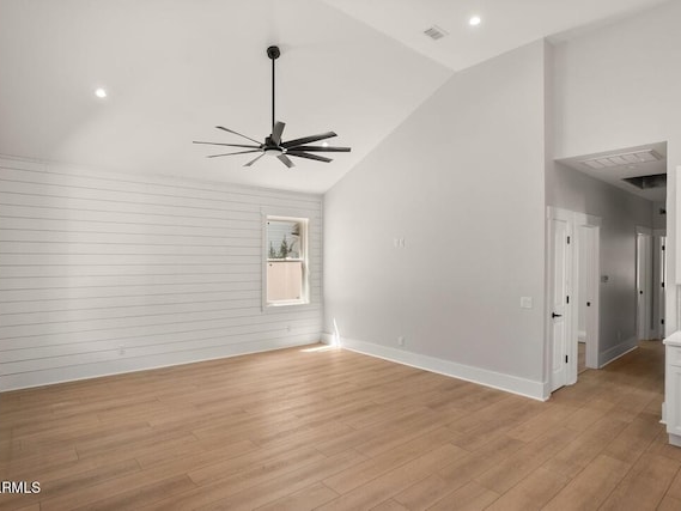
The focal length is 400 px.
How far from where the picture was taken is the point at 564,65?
476 centimetres

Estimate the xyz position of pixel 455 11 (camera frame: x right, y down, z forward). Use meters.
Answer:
(1.13, -2.42, 4.00)

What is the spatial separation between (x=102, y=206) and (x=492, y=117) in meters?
5.34

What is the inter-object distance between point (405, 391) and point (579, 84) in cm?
413

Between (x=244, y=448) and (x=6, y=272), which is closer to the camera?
(x=244, y=448)

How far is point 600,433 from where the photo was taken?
381cm

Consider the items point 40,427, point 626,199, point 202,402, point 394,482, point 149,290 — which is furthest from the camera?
point 626,199

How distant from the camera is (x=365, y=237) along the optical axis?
696 cm

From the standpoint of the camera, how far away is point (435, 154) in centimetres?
579

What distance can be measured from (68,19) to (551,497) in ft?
17.4

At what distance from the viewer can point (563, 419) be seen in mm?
4149

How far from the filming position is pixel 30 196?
4.91 metres

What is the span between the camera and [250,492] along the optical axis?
2.80 meters

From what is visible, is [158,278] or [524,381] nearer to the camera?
[524,381]

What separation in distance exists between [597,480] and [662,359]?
15.4ft

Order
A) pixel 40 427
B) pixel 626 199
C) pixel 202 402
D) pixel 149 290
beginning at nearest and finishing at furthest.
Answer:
pixel 40 427
pixel 202 402
pixel 149 290
pixel 626 199

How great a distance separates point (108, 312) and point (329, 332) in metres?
3.87

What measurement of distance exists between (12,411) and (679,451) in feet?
21.1

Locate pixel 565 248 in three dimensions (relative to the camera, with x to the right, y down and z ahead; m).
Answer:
(2.87, -0.09, 5.21)

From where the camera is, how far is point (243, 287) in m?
6.79

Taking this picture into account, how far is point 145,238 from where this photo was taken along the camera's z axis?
5.77m

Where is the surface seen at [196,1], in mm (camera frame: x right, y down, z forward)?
(-1277, -2251, 3498)
